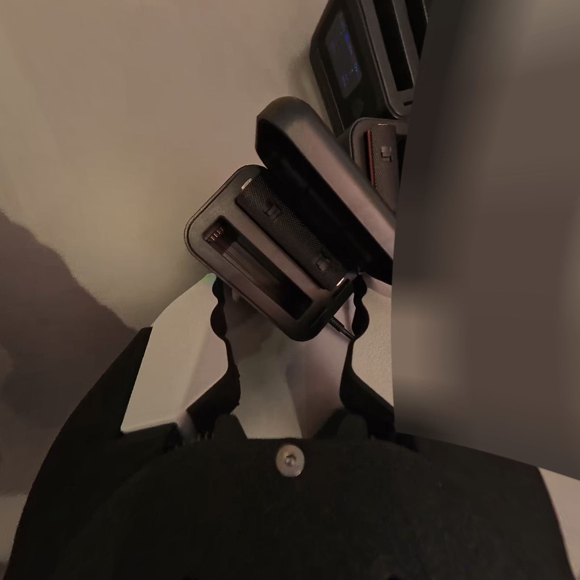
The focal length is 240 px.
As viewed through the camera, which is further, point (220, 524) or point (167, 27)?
point (167, 27)

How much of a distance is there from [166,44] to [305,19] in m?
0.089

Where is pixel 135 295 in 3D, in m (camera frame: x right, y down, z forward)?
(-0.085, 0.003, 0.134)

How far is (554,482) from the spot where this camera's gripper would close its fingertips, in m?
0.421

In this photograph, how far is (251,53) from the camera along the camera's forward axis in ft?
0.474

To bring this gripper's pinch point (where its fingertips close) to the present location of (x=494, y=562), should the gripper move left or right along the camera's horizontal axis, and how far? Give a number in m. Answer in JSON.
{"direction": "right", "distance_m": 0.032}

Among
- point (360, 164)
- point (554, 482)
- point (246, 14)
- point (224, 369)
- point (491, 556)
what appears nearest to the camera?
point (491, 556)

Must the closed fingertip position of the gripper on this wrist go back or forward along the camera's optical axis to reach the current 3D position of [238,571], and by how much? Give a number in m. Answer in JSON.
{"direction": "back", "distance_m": 0.107}

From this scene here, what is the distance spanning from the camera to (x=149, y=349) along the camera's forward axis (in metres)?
0.080

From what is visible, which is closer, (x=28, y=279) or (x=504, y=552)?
(x=504, y=552)

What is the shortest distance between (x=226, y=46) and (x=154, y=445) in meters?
0.195

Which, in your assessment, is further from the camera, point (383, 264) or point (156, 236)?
point (156, 236)

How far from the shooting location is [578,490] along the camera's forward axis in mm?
310

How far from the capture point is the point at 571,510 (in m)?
0.308

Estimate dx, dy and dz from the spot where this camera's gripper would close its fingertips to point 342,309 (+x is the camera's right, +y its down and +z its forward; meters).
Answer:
(0.038, 0.023, 0.034)

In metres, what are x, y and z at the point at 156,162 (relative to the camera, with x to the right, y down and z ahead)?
(-0.073, -0.069, 0.133)

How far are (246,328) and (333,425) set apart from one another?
0.316ft

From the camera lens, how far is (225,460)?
4.9 centimetres

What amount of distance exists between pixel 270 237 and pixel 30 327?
12.7 centimetres

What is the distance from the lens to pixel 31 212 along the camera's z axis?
0.117 meters

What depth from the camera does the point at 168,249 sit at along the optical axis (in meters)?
0.138

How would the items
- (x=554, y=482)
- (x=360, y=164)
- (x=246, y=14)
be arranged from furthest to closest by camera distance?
(x=554, y=482)
(x=246, y=14)
(x=360, y=164)

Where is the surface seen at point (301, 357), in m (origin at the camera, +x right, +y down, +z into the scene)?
(0.008, 0.047, 0.170)

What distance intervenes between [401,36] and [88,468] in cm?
20.1

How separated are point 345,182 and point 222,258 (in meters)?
0.056

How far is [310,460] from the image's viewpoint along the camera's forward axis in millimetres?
49

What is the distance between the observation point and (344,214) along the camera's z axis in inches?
3.35
